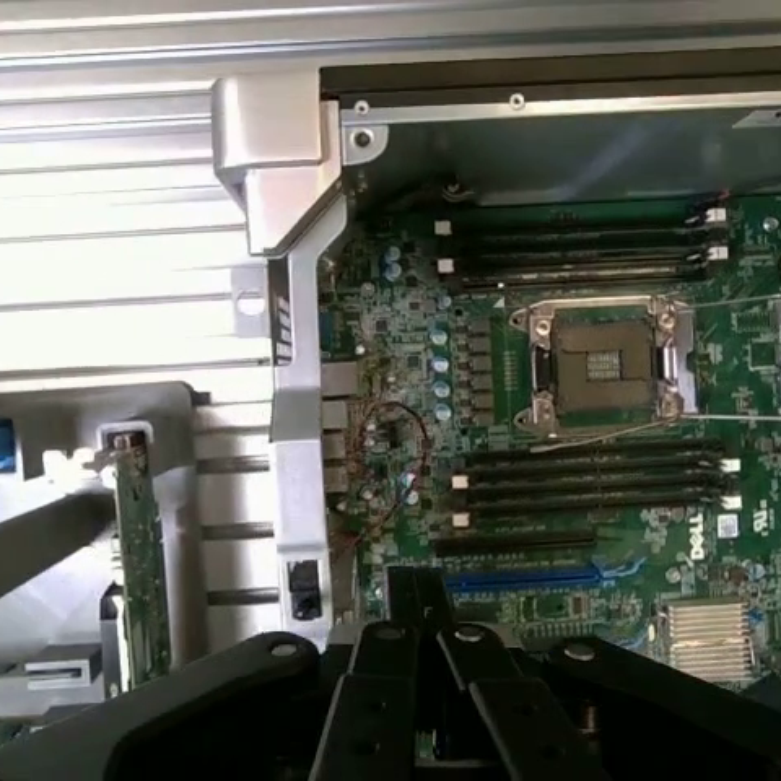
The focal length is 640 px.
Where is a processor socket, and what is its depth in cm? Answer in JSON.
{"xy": [607, 362], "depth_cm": 35.3}
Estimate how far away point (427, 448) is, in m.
0.356
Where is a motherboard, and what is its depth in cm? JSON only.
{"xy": [589, 423], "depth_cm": 35.4}
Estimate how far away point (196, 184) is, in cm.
37.2
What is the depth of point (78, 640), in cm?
37.1
